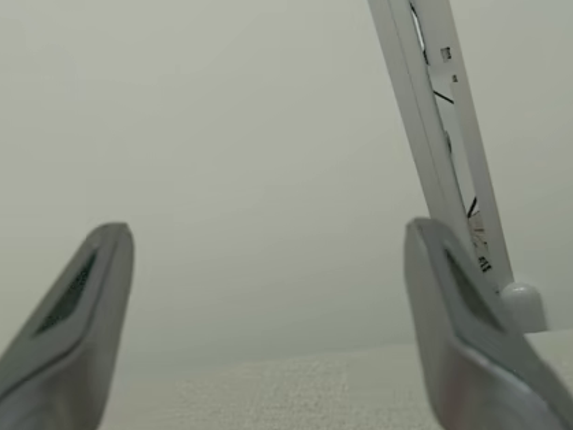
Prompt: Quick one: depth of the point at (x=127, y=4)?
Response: 698 mm

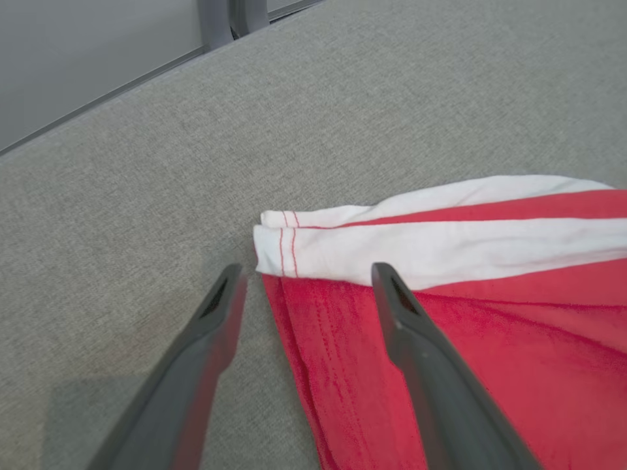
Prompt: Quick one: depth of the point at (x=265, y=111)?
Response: 183 mm

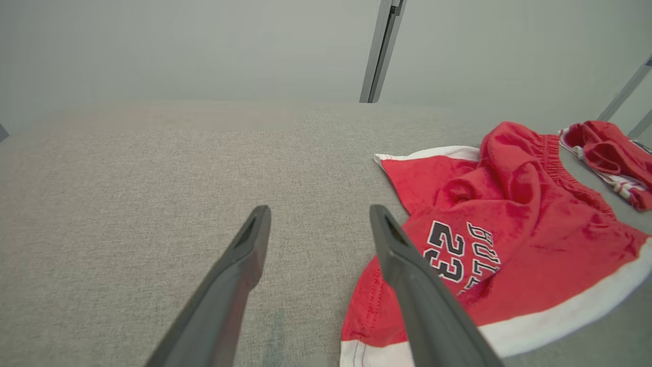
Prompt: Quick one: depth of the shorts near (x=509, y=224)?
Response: 203 mm

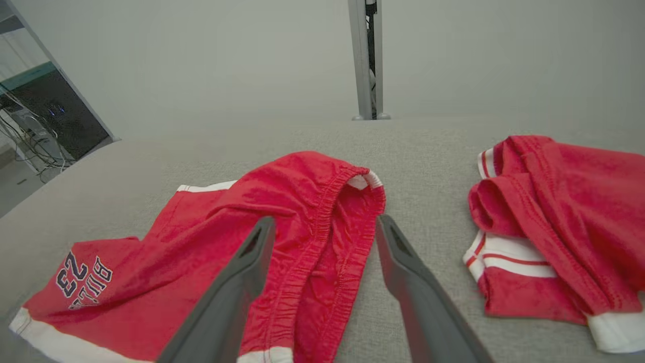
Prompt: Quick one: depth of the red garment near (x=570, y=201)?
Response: 175 mm

